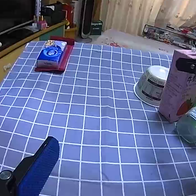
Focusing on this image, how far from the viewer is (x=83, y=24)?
227.2cm

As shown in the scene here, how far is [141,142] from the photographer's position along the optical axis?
0.803ft

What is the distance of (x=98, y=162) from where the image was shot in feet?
0.702

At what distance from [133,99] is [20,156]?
0.734ft

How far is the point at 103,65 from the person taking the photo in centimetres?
40.8

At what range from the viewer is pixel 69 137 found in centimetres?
24.2

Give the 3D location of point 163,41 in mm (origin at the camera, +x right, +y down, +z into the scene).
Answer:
(953, -840, 2310)

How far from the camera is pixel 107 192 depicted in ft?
0.598

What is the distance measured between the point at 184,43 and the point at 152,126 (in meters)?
2.429

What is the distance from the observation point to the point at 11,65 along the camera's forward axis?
1.337 metres

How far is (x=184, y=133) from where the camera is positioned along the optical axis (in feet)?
0.822

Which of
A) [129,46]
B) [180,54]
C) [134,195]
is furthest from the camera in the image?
[129,46]

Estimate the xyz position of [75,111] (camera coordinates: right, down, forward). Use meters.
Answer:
(-0.038, 0.022, 0.284)

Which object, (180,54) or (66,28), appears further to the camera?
(66,28)

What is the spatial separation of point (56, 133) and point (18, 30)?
5.441ft

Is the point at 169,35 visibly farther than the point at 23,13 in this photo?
Yes

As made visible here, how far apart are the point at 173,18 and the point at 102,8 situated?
1189 mm
